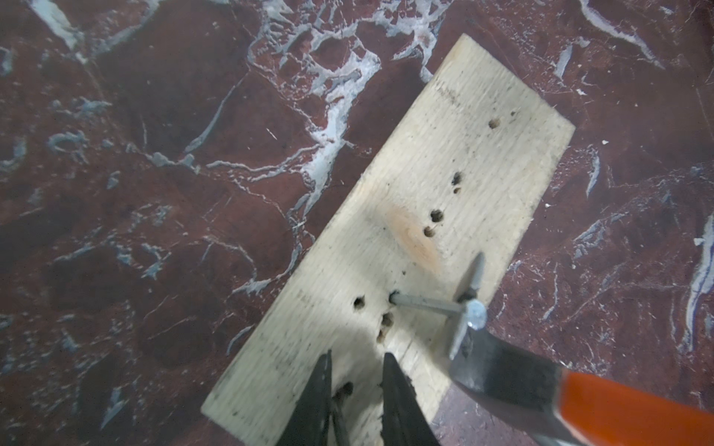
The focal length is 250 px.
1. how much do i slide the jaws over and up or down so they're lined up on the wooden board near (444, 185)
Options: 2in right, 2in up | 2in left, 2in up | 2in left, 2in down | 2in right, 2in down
2in right, 2in up
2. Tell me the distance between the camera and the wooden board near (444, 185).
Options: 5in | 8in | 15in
5in
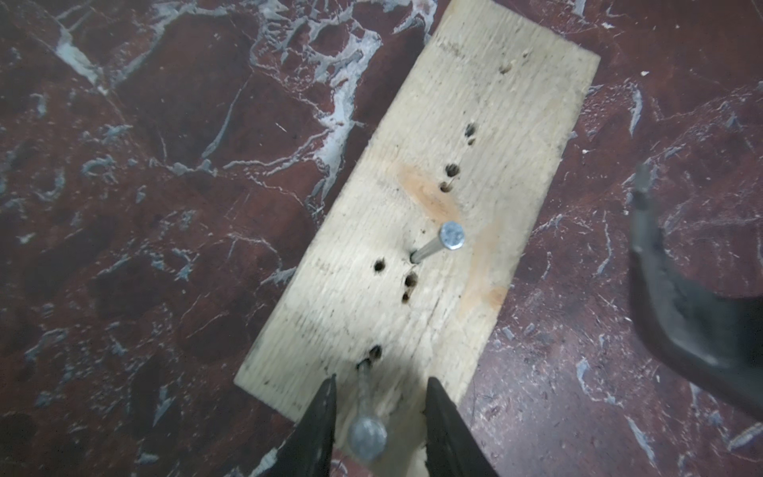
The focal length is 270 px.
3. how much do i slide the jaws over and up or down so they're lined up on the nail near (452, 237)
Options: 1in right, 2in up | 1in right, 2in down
1in right, 2in up
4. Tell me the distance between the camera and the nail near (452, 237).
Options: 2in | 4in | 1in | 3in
3in
